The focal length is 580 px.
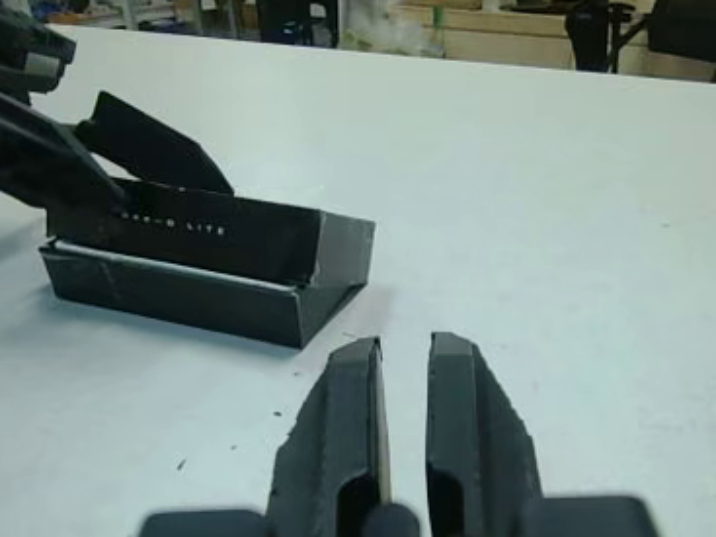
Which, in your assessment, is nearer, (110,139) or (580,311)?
(580,311)

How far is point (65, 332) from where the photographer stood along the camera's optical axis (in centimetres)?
22.5

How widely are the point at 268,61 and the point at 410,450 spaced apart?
23.62 inches

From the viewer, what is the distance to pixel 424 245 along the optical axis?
289 millimetres

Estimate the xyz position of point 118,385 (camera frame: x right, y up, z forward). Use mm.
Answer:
(-80, -39, 197)

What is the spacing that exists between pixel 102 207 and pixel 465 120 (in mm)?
323

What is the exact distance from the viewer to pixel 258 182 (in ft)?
1.209

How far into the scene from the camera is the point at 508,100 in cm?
54.7

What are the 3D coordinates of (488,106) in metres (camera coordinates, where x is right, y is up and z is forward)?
(0.115, 0.139, 0.531)

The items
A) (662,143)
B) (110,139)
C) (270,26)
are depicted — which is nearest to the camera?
(110,139)

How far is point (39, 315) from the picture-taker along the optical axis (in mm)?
236

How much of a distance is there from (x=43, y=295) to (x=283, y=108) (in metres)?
0.313

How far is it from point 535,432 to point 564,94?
481 millimetres

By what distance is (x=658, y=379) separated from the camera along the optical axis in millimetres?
193

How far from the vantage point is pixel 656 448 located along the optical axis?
0.539 ft

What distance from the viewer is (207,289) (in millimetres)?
219

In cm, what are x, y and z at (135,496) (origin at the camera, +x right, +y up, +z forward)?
(-6.0, -6.1, 15.4)

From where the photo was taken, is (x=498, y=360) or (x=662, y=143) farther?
(x=662, y=143)

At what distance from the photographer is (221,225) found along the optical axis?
8.86 inches

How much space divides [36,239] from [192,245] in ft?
0.384

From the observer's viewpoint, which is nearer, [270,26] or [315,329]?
[315,329]

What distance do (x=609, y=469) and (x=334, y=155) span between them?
299 millimetres

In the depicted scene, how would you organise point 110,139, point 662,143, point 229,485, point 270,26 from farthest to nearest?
point 270,26, point 662,143, point 110,139, point 229,485
